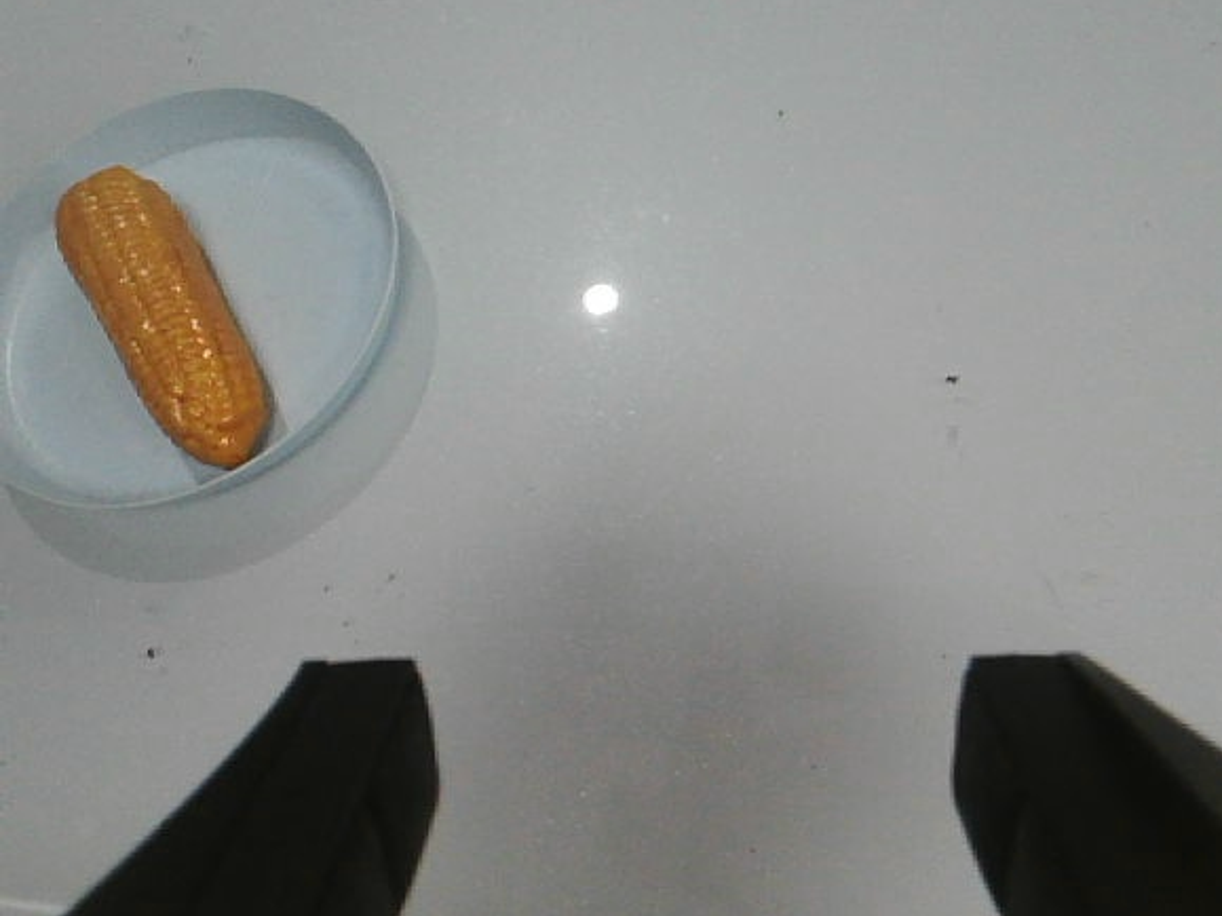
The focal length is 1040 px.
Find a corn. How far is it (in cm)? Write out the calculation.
Pixel: (134, 254)
Edge pixels: (117, 346), (220, 289)
Span in the image = √((220 − 117)² + (346 − 289)²) = 118 px
True span ≈ 4.1 cm
Depth = focal length × true span / span in the image = 1040 × 4.1 / 118 = 36.1 cm
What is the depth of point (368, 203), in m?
0.422
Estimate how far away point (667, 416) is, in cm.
36.9
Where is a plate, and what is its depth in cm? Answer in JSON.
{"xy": [283, 197], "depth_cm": 43.1}
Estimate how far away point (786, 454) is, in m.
0.357
